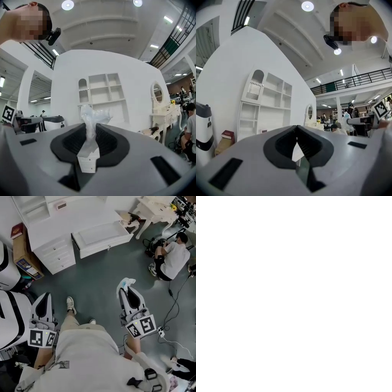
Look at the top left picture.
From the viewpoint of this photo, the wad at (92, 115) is 11.5 centimetres away.
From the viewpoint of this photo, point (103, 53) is 167.7 centimetres away.
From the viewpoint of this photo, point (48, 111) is 356.4 centimetres away.
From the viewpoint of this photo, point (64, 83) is 158.1 centimetres away.
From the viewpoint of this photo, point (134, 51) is 363.1 centimetres away.
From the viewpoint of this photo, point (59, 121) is 103.8 centimetres away.
